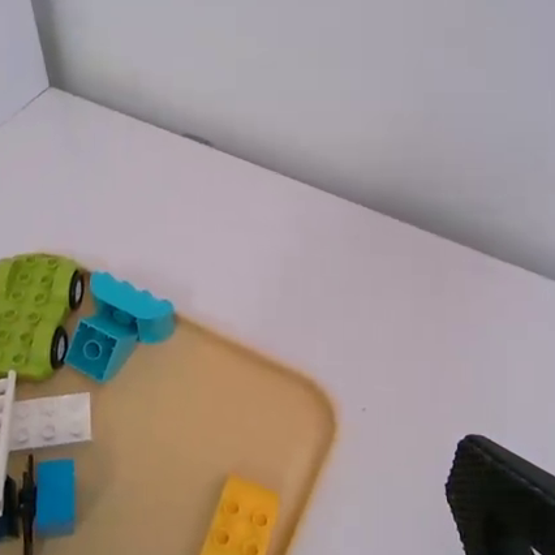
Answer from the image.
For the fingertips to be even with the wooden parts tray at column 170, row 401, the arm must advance 7.8 inches.
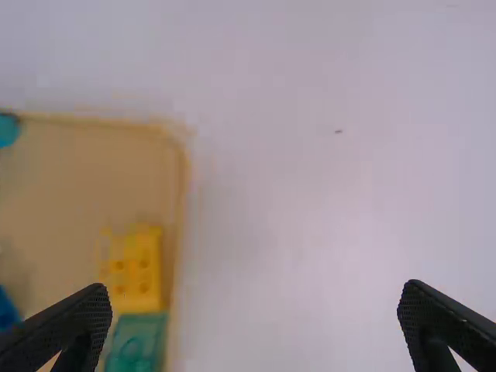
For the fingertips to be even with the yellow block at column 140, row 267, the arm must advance 3.8 inches.
